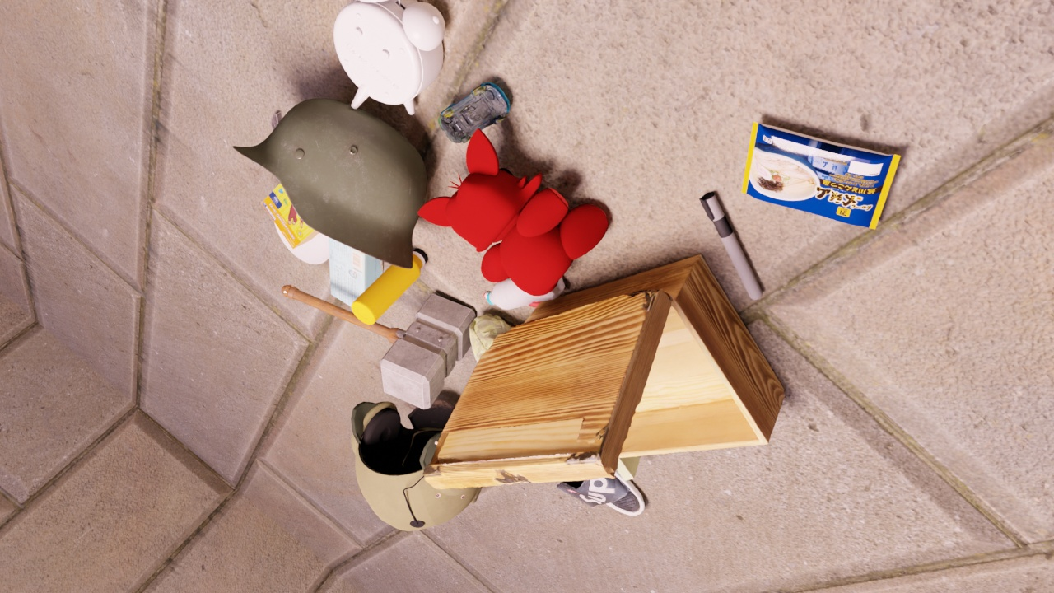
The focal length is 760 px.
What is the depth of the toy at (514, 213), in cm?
92.6
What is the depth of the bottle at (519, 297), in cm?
106.6
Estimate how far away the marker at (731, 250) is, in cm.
84.4
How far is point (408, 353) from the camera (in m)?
1.16
